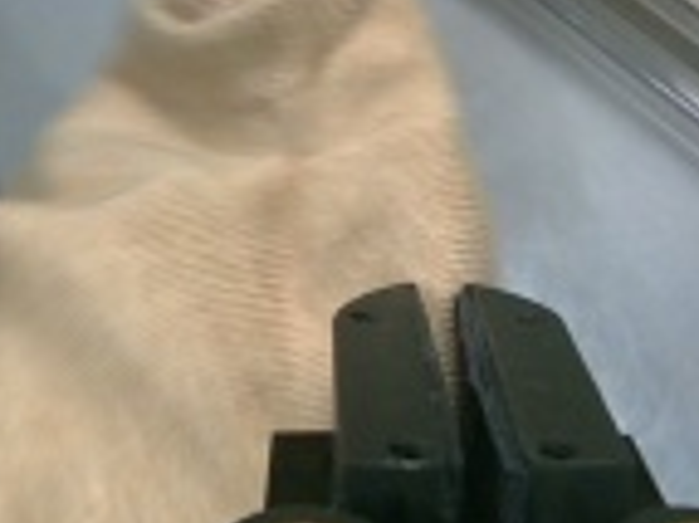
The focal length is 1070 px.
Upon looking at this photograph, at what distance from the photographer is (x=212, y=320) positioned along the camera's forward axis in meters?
0.104

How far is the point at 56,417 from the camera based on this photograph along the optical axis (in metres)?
0.105

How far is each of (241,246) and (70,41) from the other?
80mm

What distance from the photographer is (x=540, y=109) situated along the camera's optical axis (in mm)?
147

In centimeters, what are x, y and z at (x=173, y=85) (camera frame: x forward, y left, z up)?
(11.8, 1.9, 1.9)

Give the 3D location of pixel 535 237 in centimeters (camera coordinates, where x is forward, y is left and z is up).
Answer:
(13.7, -2.4, 0.3)

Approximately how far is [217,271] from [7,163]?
0.225ft

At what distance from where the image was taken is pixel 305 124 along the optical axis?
0.111 meters

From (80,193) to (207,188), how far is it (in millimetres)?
20

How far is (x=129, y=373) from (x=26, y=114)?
0.075 meters

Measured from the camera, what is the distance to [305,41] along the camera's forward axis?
10.9 cm

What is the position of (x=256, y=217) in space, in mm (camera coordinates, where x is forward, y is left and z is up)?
(107, 9, 4)

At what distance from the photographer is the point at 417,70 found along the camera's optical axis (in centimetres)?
11.0

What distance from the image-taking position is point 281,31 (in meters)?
0.108

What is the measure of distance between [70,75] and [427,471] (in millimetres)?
116

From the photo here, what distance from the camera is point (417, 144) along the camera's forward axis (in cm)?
10.5

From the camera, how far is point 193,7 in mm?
112
